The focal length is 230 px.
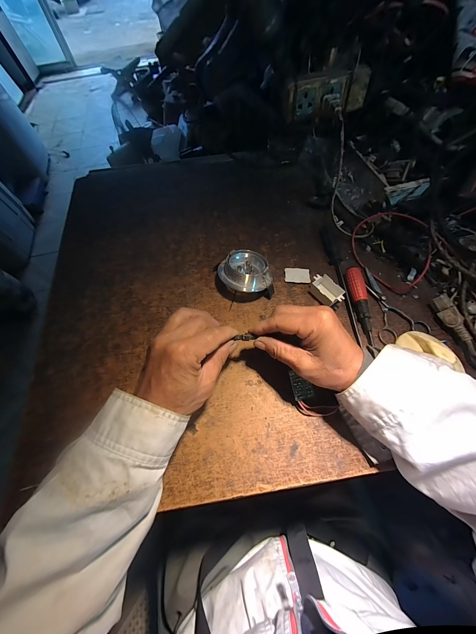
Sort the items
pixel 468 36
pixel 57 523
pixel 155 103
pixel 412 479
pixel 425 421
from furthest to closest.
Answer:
1. pixel 155 103
2. pixel 468 36
3. pixel 412 479
4. pixel 425 421
5. pixel 57 523

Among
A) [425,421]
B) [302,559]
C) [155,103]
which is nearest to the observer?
[425,421]

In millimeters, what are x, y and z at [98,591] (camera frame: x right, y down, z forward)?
(-115, 227, 189)

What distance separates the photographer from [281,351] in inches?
10.28

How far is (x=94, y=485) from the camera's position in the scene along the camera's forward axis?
0.634ft

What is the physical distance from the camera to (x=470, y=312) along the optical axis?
0.346 meters

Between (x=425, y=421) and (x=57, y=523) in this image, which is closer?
(x=57, y=523)

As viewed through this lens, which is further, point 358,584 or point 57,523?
point 358,584

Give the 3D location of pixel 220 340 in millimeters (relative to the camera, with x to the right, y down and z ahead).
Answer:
(-20, 25, 253)

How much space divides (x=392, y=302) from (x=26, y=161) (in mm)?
2376

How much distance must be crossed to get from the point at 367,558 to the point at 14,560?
53.4cm

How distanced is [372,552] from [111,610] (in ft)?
1.455

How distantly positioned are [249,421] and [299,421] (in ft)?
0.200

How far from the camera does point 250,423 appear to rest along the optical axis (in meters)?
0.286

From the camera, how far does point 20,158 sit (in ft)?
5.196

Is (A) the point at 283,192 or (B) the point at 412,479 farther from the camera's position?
(A) the point at 283,192

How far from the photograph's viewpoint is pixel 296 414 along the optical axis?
290 millimetres

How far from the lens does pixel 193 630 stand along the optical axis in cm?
34.9

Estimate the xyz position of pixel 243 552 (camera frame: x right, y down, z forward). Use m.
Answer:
(0.010, 0.435, 0.428)

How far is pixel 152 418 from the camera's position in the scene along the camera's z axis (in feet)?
0.712

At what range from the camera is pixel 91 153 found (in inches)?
84.68

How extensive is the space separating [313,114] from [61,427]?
2.020ft

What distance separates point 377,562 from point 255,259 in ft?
1.909
